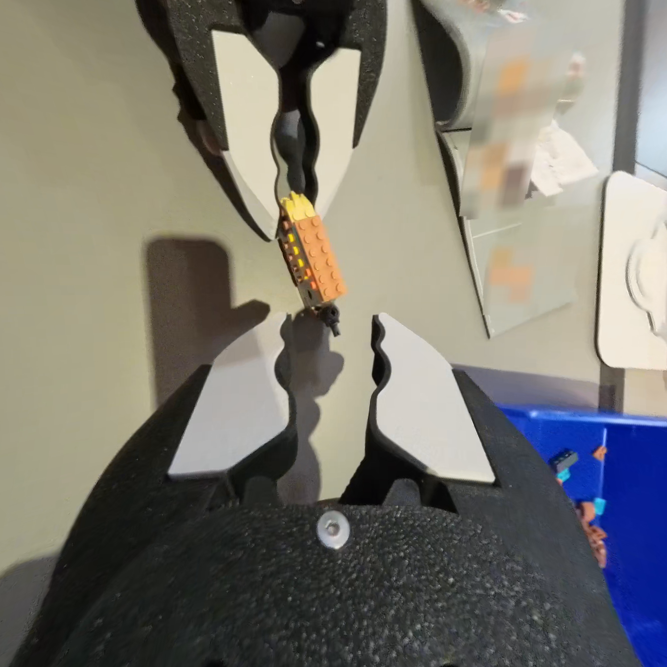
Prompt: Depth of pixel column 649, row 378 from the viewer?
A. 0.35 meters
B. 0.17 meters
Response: A. 0.35 meters

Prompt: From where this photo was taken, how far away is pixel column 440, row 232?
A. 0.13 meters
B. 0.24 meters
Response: B. 0.24 meters

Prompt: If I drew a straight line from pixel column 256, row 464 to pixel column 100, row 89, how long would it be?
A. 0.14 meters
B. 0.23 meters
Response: B. 0.23 meters

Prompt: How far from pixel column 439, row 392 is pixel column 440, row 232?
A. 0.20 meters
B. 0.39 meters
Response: A. 0.20 meters

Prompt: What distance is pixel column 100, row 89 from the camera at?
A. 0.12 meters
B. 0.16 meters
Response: B. 0.16 meters

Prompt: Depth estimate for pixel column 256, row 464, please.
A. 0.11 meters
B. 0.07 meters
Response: B. 0.07 meters

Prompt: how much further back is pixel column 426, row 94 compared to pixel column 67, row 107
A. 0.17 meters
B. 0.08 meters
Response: B. 0.08 meters

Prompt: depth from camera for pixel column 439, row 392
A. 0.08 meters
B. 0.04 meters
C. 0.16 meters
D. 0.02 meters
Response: A. 0.08 meters

